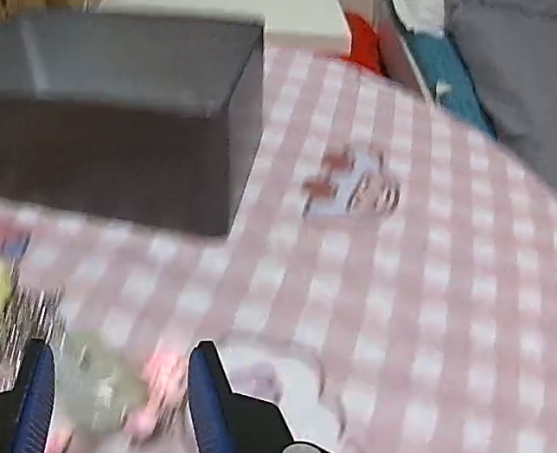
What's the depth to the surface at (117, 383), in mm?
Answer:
175
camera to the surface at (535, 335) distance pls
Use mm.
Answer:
210
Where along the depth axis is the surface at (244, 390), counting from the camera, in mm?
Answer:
183
